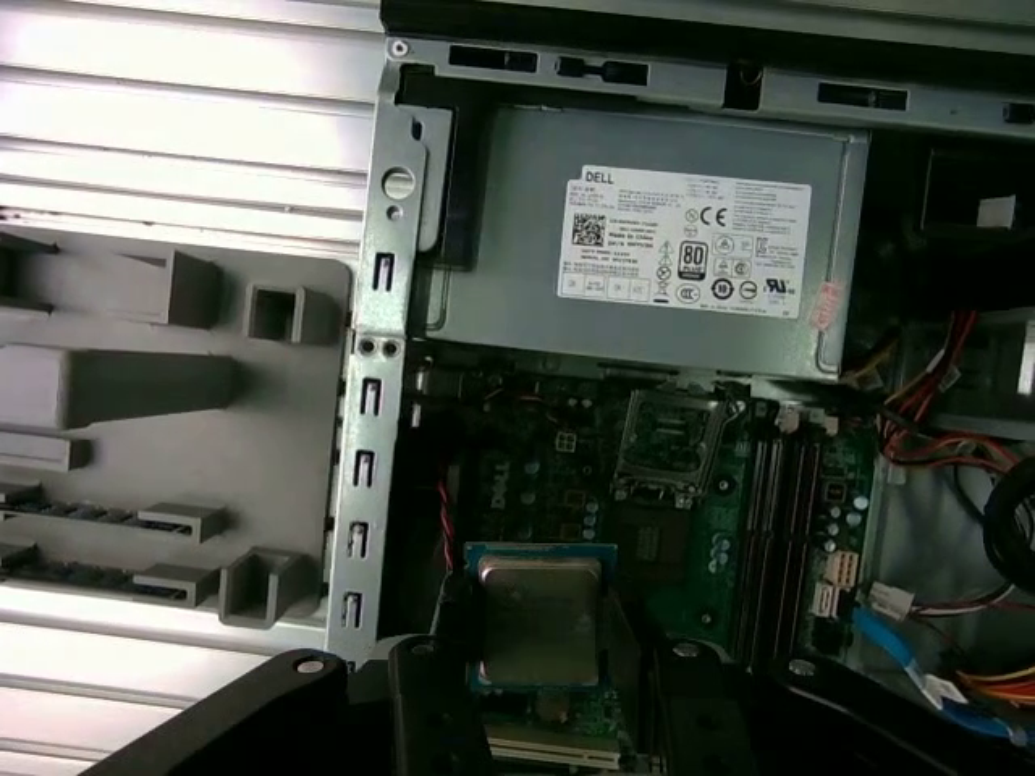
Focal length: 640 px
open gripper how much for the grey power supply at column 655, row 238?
approximately 3.1 inches
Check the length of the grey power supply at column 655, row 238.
approximately 4.7 inches
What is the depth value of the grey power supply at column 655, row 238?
approximately 8.1 inches
